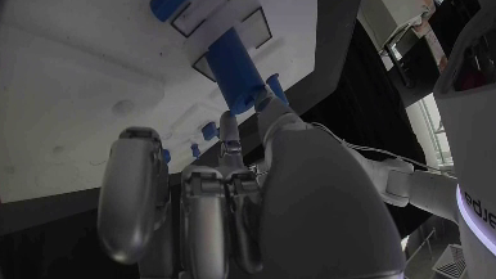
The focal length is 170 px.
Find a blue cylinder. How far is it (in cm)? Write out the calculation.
Location: (238, 79)
Endpoints: (216, 80), (252, 62)
Span in pixels = sqrt((252 - 216)^2 + (80 - 62)^2) = 40 px
True span ≈ 2.9 cm
Depth = focal length * true span / span in pixels = 170 * 2.9 / 40 = 12.3 cm
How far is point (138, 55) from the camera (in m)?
0.099
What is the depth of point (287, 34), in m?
0.177
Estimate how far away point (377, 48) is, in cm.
117.3
